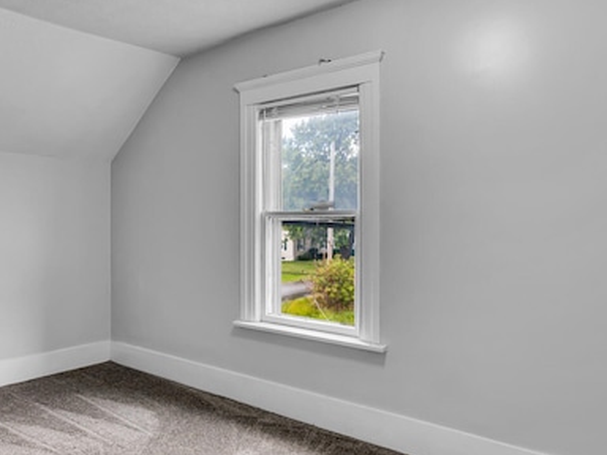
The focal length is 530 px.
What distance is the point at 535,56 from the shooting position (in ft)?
8.34

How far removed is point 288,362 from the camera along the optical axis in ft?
10.9

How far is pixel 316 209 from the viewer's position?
10.8 feet

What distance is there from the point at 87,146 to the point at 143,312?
55.7 inches

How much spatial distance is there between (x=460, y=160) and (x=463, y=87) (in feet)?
1.15

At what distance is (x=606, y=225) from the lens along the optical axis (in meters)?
2.38

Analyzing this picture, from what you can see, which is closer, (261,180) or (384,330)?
(384,330)

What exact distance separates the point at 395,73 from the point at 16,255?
9.75 feet

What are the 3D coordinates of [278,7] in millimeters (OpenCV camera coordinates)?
(-150, -1256, 3071)

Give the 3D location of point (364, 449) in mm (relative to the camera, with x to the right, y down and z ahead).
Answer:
(314, 1183, 2865)

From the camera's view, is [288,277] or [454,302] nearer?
[454,302]

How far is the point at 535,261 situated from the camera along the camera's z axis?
2.54 metres

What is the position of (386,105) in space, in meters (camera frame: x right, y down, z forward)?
(0.43, -0.65, 2.95)

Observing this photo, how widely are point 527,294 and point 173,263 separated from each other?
245 centimetres

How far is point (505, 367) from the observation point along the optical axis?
260 cm

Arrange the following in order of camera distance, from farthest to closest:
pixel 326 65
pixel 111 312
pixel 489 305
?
pixel 111 312 → pixel 326 65 → pixel 489 305

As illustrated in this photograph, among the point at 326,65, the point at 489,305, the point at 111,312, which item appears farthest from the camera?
the point at 111,312

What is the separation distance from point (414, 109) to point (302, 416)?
6.15ft

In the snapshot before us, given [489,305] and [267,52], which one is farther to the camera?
[267,52]

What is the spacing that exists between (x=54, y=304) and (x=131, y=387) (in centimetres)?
98

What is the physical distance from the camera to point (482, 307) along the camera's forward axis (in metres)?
2.67

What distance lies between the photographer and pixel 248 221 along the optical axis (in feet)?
11.5

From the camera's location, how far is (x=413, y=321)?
2858mm
